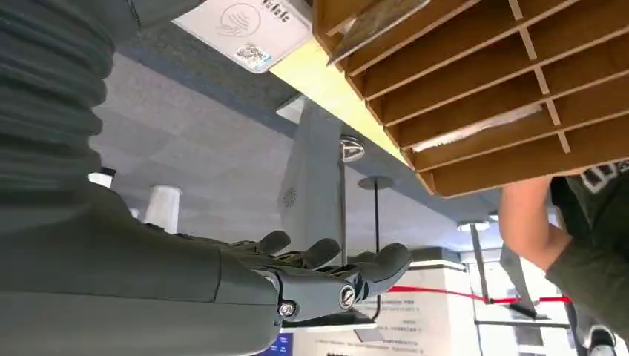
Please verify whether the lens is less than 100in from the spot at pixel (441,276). No
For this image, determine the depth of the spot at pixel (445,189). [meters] 0.281m
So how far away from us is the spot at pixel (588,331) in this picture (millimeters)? 1338mm
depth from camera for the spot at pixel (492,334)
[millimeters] 4741mm
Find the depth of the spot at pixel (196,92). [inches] 62.2in
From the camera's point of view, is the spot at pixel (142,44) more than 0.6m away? Yes
